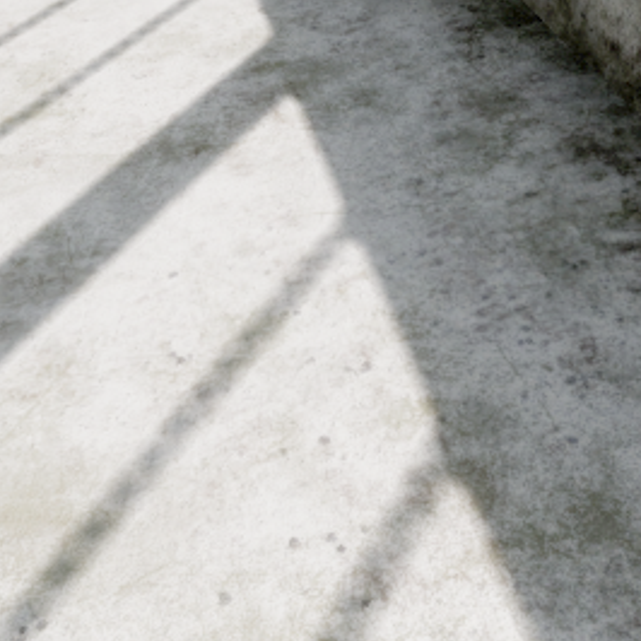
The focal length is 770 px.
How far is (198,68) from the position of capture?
2.72 meters

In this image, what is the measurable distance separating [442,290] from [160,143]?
42.0 inches

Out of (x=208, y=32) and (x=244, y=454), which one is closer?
(x=244, y=454)

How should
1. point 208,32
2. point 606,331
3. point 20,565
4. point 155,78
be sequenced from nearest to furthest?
point 20,565, point 606,331, point 155,78, point 208,32

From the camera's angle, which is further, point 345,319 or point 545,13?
point 545,13

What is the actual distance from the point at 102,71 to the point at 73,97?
0.18 m

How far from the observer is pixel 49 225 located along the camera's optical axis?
87.4 inches

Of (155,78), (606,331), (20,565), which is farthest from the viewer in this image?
(155,78)

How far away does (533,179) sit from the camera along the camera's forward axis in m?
2.23

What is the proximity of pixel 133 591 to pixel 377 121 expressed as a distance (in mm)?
1548

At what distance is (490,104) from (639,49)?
47cm

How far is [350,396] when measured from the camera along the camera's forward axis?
1.81 metres

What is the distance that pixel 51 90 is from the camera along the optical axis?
2684 mm

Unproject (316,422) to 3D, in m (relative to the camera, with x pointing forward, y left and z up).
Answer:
(1.77, 0.01, -0.21)

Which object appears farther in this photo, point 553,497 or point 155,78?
point 155,78

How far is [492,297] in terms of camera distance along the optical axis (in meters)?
1.97

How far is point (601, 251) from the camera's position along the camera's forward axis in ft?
6.71

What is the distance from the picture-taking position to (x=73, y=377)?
188cm

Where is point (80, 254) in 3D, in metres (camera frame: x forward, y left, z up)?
(2.14, 0.68, 0.20)

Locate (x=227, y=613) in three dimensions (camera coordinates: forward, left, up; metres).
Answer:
(1.54, 0.18, -0.51)

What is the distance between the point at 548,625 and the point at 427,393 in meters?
0.50

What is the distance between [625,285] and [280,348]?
864 millimetres

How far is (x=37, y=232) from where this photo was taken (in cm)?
220
